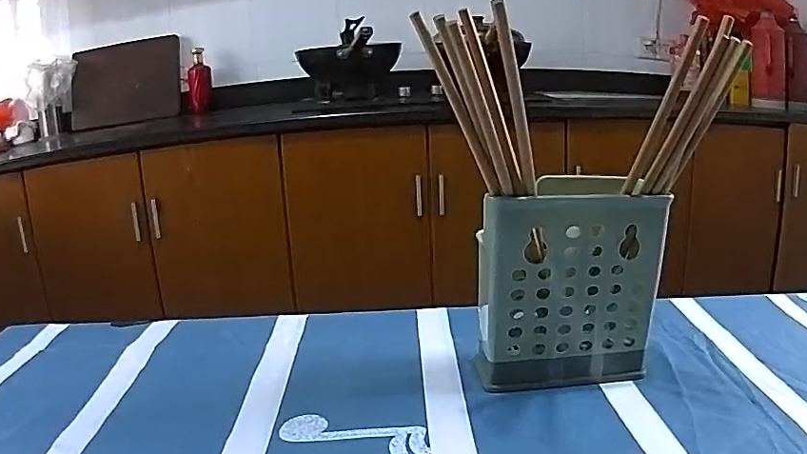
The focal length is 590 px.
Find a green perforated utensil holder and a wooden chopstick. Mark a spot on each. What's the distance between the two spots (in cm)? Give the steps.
Green perforated utensil holder: pixel (572, 258), depth: about 38.6 cm
Wooden chopstick: pixel (524, 138), depth: about 33.6 cm
Offset across the image: about 8.1 cm
Depth offset = 38.6 - 33.6 = 5.0 cm
Distance = sqrt(offset across the image^2 + depth offset^2) = sqrt(8.1^2 + 5.0^2) = 9.5 cm
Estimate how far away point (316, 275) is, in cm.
159.5
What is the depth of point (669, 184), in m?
0.366
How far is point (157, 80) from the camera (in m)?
1.832
